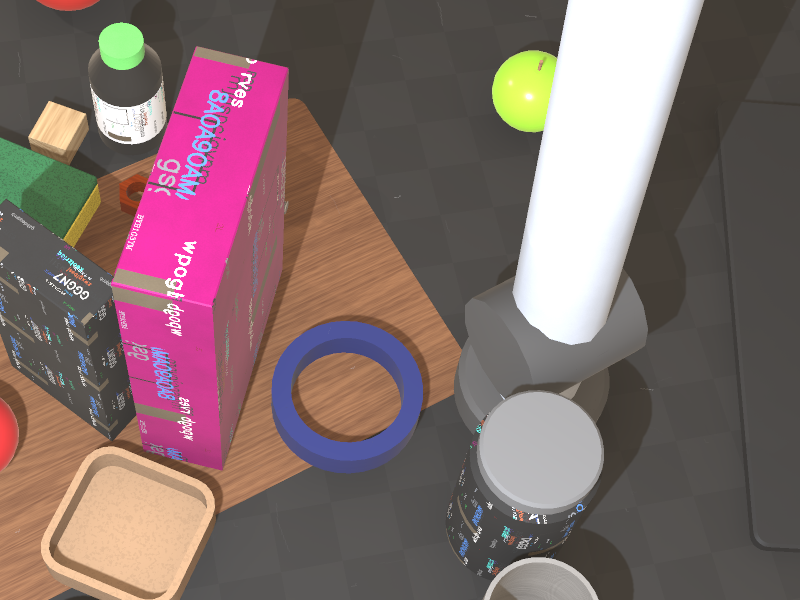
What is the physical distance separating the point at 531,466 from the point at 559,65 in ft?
0.797

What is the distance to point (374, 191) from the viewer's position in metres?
1.071

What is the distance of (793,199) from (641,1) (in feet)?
1.652

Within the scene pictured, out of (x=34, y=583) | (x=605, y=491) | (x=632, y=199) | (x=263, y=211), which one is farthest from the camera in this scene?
(x=605, y=491)

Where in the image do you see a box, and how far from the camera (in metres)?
[62, 323], 0.830 metres

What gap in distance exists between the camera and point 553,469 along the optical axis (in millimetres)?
825

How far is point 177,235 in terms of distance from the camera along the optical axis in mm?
763

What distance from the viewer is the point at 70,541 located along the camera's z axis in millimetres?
930

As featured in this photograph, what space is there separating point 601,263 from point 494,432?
11.6 cm

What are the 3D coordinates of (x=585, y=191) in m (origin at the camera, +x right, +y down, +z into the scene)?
(0.095, -0.055, 0.741)

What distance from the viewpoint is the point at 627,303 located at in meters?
0.886

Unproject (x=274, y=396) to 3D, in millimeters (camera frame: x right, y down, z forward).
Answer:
(-83, 64, 965)

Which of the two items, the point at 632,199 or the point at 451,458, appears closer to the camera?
the point at 632,199

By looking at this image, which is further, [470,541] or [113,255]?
[113,255]

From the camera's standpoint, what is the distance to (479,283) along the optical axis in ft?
3.426

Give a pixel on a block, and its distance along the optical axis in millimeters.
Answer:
[59, 132], 1045 millimeters

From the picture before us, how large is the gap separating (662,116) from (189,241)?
9.90 inches

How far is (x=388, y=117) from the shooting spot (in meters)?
1.102

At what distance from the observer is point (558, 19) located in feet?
3.800
